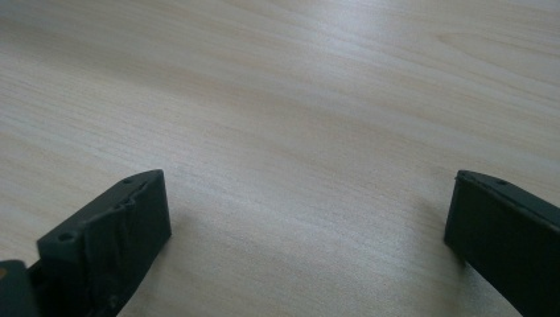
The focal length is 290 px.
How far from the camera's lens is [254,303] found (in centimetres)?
9.3

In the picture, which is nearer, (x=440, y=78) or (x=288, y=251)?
(x=288, y=251)

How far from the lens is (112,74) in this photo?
0.438 ft

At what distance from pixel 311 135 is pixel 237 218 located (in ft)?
0.15

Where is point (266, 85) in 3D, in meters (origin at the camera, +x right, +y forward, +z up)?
(-0.006, 0.131, 0.033)

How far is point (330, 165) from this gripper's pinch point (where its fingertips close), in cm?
1.2

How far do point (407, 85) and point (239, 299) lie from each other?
113mm

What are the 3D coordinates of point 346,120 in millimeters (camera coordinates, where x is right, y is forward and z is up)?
(29, 122, 16)

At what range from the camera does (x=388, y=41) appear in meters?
0.14

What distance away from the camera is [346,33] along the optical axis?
0.14m

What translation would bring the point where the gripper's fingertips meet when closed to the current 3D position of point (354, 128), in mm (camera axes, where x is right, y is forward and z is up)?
(23, 8, 19)

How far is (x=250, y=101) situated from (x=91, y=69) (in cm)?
7.8

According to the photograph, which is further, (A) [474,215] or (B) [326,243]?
(B) [326,243]

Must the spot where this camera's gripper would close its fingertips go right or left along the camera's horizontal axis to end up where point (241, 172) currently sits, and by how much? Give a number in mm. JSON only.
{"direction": "left", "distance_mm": 24}

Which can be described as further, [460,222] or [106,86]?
[106,86]

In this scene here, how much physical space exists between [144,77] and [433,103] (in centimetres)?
13.2

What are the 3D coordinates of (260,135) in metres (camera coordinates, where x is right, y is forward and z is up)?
(-0.008, 0.119, 0.010)

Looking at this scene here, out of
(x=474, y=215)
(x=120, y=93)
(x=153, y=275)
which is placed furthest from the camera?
(x=120, y=93)

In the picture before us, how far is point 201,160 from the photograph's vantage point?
0.11 m

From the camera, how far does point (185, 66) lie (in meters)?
0.14

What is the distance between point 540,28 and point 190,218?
0.19 m

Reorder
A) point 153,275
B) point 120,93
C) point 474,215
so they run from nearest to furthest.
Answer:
point 474,215 < point 153,275 < point 120,93

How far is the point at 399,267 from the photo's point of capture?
97 mm

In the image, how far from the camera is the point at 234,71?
0.13 metres

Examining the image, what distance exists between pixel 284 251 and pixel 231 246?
19 millimetres

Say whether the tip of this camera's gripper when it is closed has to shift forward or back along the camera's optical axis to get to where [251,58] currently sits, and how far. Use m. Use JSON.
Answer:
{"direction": "forward", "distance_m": 0.025}

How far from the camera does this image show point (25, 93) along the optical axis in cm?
12.9
